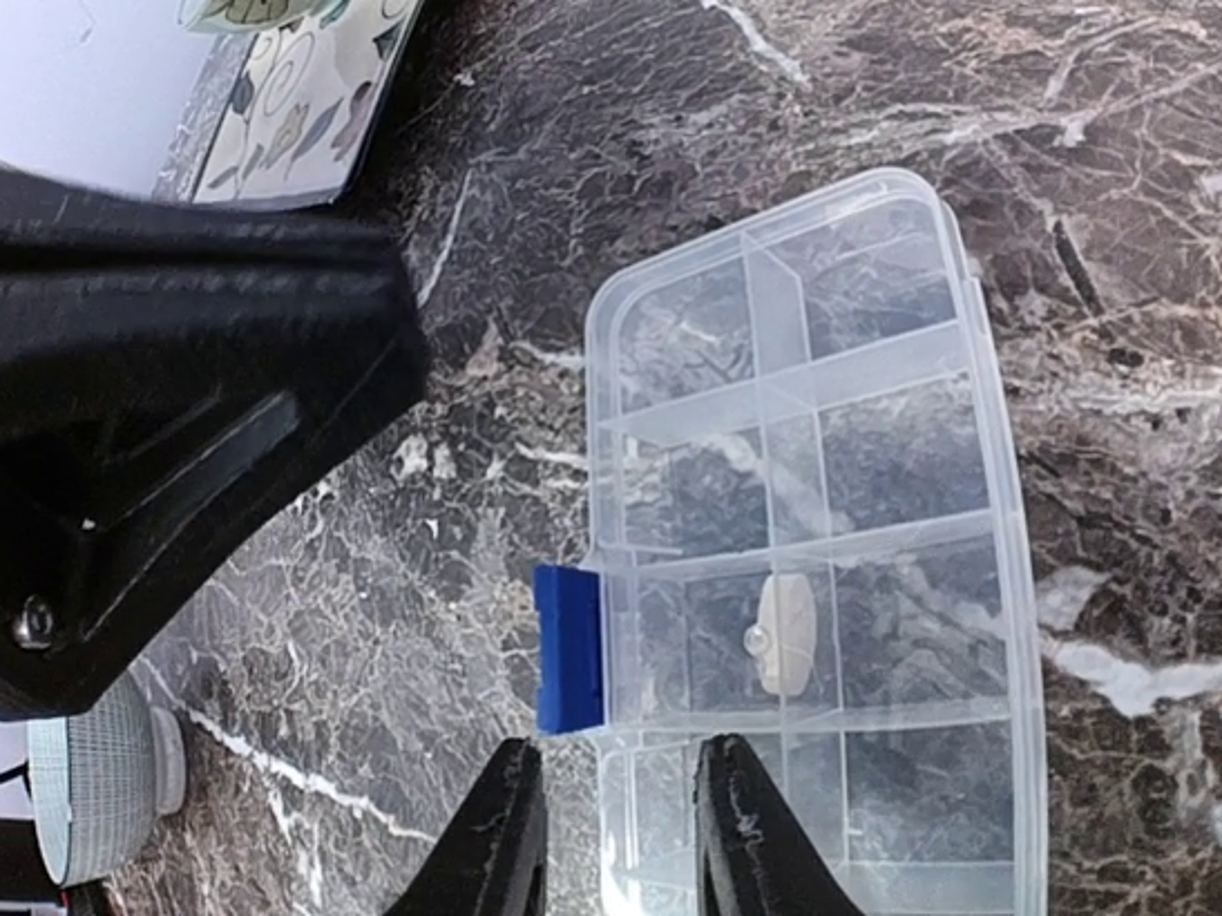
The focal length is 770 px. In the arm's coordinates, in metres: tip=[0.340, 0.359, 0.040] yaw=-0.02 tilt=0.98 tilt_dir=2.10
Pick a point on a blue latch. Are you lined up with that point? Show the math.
Blue latch: pixel (568, 593)
Spot straight below the gripper: (743, 743)
Gap right in the image ≈ -0.010 m
Gap up in the image ≈ 0.025 m
Image right, in the arm's axes = (cos(yaw), sin(yaw)) = (cos(-0.02), sin(-0.02)) = (1.000, -0.020)
Image up, in the arm's axes = (-sin(yaw), cos(yaw)) = (0.020, 1.000)
Move = gap right × image right + gap up × image up = -0.010 × (1.000, -0.020) + 0.025 × (0.020, 1.000) = (-0.009, 0.025) m
New position = tip + move = (0.340, 0.359) + (-0.009, 0.025) = (0.331, 0.384) m
Distance to move = √((-0.009)² + 0.025²) = 0.027 m
Lined up (within 0.02 m)? 0.027 ≥ 0.02, so no
